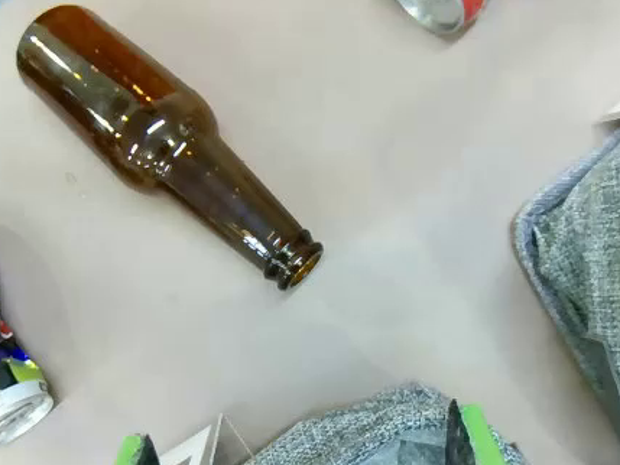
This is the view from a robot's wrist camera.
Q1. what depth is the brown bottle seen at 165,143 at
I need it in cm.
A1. 21.6 cm.

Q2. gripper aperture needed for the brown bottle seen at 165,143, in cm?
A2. 4.8 cm.

